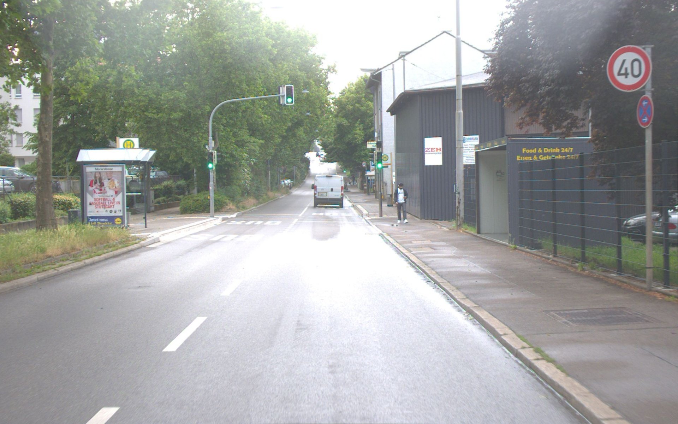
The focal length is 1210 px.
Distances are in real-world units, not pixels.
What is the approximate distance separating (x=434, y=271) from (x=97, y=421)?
14.3 m

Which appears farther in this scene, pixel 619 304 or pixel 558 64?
pixel 558 64

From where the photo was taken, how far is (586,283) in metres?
17.4

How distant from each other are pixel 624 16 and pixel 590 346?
639 centimetres

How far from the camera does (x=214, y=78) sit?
219 feet

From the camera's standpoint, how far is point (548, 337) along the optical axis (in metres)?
11.9

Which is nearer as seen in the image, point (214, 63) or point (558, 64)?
point (558, 64)

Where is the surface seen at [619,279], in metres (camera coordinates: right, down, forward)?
(4.13, 1.04, 17.68)

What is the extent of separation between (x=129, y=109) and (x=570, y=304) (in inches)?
2187

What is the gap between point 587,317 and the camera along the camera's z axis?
43.8 feet

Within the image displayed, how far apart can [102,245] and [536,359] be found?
18.4m

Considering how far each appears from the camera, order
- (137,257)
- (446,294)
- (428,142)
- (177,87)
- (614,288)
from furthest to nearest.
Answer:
(177,87), (428,142), (137,257), (446,294), (614,288)

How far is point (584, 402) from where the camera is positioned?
8391 mm

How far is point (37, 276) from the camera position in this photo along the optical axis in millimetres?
19627

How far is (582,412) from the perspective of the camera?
8.34m

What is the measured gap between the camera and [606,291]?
16.1 m

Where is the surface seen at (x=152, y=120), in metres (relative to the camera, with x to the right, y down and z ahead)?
(-9.95, -4.68, 65.37)

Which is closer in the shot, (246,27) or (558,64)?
(558,64)

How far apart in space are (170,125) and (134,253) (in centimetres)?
3763

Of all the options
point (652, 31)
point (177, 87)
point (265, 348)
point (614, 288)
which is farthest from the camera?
point (177, 87)

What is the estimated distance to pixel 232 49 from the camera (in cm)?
6415

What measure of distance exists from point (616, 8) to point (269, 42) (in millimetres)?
50241

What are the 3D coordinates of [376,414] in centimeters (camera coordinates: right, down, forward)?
(28, 142, 836)
